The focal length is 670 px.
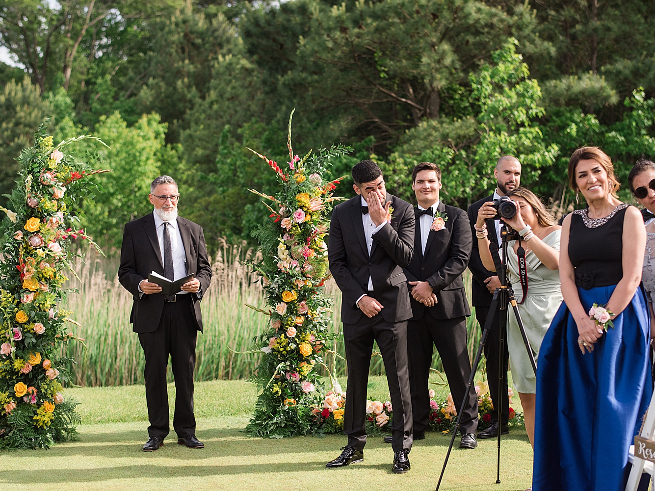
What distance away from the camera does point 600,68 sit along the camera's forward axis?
16003 mm

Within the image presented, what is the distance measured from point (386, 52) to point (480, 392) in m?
9.71

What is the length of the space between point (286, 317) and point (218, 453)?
1201 millimetres

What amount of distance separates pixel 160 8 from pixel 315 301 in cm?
2846

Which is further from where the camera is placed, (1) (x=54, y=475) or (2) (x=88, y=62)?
(2) (x=88, y=62)

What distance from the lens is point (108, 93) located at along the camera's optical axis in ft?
93.7

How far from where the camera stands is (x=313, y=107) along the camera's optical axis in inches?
593

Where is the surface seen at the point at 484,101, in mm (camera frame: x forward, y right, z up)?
(13385, 3146, 2899)

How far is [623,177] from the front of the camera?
1496cm

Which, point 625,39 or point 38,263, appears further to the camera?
point 625,39

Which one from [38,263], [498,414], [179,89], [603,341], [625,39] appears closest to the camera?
[603,341]

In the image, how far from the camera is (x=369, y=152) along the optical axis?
15.3m

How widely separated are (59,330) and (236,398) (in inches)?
88.6

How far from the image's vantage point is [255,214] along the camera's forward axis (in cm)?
1543

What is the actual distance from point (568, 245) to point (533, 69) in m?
13.4

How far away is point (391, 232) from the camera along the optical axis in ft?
14.3

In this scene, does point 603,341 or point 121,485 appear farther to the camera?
point 121,485

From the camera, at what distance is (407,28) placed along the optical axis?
522 inches

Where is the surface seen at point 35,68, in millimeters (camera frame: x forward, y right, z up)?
(29227, -12796, 7764)

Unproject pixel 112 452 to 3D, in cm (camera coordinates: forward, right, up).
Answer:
(510, -165, -158)

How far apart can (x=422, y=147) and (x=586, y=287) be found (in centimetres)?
994

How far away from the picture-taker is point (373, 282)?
4.53 meters

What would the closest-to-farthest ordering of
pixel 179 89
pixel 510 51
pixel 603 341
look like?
1. pixel 603 341
2. pixel 510 51
3. pixel 179 89
